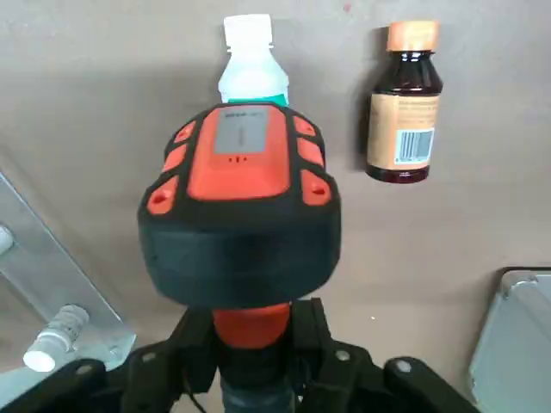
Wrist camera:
What's the actual width across the orange-and-black barcode scanner? Measure in millimeters. Tell me briefly. -> Probably around 50 millimetres.
In the real world, how wide is the brown medicine bottle at pixel column 405, row 98? Measure in millimeters. Answer in a sentence. -> I'd put it at 40 millimetres.
what is distance of the orange-and-black barcode scanner to the camera
Measure in millimeters. Answer in a sentence. -> The orange-and-black barcode scanner sits about 78 millimetres away.
Where along the depth axis is the white bottle at pixel column 253, row 77, counting from the camera? Measure in millimeters. Tell me briefly. -> About 200 millimetres from the camera.
Tell me how long the brown medicine bottle at pixel column 405, row 98 is, end to end. Measure in millimeters. Answer in a sentence. -> It measures roughly 98 millimetres.
